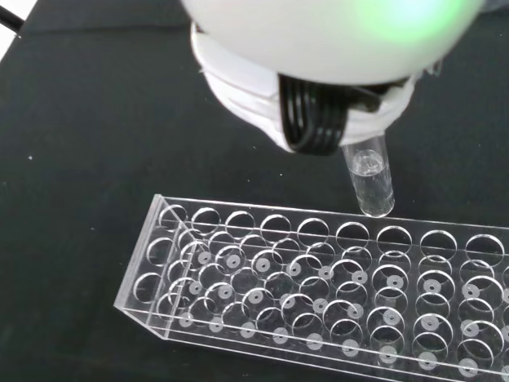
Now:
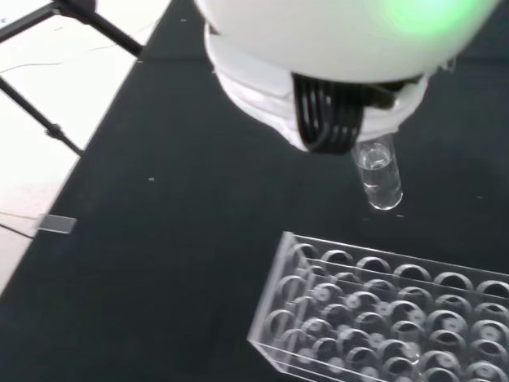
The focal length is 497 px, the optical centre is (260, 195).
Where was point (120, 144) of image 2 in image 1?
out of view
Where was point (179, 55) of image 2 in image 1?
[61, 27]
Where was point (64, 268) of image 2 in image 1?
out of view
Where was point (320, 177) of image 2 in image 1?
[203, 143]
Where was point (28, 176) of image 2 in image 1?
out of view
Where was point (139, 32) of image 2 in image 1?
hidden
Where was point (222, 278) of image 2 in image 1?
[104, 252]
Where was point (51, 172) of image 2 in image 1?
out of view
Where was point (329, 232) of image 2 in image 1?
[212, 196]
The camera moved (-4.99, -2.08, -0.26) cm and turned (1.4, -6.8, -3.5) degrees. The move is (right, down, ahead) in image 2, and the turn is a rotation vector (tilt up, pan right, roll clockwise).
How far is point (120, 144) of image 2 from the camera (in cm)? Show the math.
Match in image 1: out of view, so can't triangulate
Estimated depth ≈ 56.2 cm
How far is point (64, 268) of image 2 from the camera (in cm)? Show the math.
Match in image 1: out of view, so can't triangulate
Estimated depth ≈ 48.8 cm
